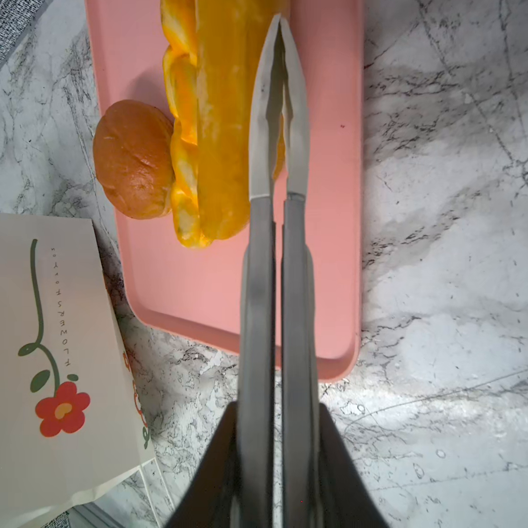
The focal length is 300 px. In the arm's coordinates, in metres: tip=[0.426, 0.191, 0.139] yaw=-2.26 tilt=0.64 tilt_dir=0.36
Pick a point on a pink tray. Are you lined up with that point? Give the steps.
Pink tray: pixel (181, 284)
Going straight down, the gripper lands at: (379, 303)
Gap right in the picture ≈ -0.194 m
Gap up in the picture ≈ -0.016 m, ignoring height (the point only appears above the landing spot because of the viewpoint)
Picture right, in the arm's axes = (cos(yaw), sin(yaw)) = (cos(-2.26), sin(-2.26)) = (-0.636, -0.772)
Picture up, in the arm's axes = (-sin(yaw), cos(yaw)) = (0.772, -0.636)
Move = gap right · picture right + gap up · picture up = -0.194 · (-0.636, -0.772) + (-0.016) · (0.772, -0.636) = (0.111, 0.160) m
New position = tip + move = (0.426, 0.191) + (0.111, 0.160) = (0.537, 0.351) m
Distance to move = √(0.111² + 0.160²) = 0.195 m
Lined up (within 0.02 m)? 0.195 ≥ 0.02, so no
